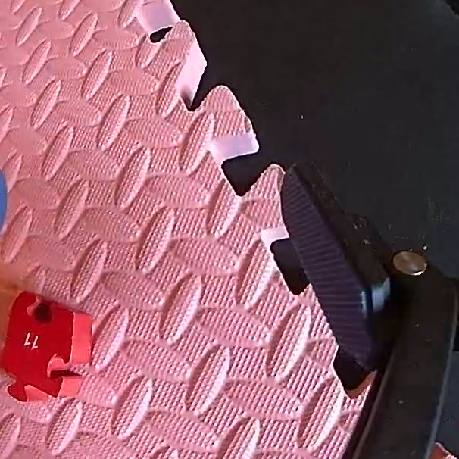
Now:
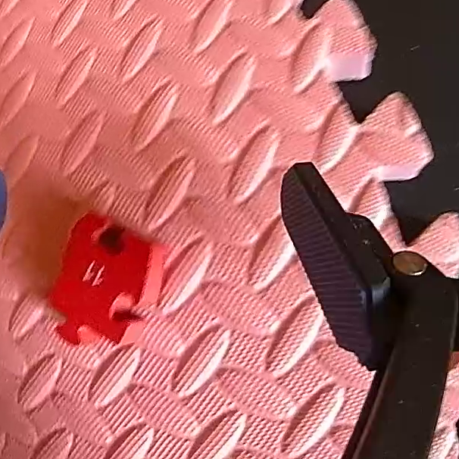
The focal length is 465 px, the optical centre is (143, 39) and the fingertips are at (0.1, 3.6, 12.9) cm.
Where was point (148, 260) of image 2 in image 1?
[71, 325]
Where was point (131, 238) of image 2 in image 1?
[59, 309]
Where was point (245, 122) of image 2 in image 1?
[146, 205]
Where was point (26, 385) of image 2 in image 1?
out of view
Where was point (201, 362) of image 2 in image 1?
[132, 408]
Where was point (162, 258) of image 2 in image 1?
[88, 325]
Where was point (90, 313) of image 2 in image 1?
[32, 374]
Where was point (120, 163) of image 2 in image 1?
[48, 250]
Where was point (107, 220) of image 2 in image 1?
[39, 297]
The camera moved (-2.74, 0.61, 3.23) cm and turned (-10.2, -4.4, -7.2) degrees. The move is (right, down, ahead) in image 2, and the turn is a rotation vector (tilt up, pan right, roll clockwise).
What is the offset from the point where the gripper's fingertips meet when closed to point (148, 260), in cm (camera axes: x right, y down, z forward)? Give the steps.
In image 1: (71, 325)
Lens distortion: too large to triangulate
Depth by eye ≈ 13.4 cm
Right of the camera ≈ 0.2 cm
Down from the camera ≈ 6.9 cm
From the fingertips = (right, down, depth) − fingertips = (0.2, 6.9, 13.4) − (0.1, 3.6, 12.9) = (0.1, 3.3, 0.5) cm
Between the fingers? no
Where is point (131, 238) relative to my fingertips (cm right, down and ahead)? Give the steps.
In image 1: (59, 309)
Lens distortion: too large to triangulate
Depth by eye ≈ 13.9 cm
Right of the camera ≈ -0.4 cm
Down from the camera ≈ 6.3 cm
From the fingertips = (right, down, depth) − fingertips = (-0.4, 6.3, 13.9) − (0.1, 3.6, 12.9) = (-0.5, 2.7, 1.0) cm
Between the fingers? no
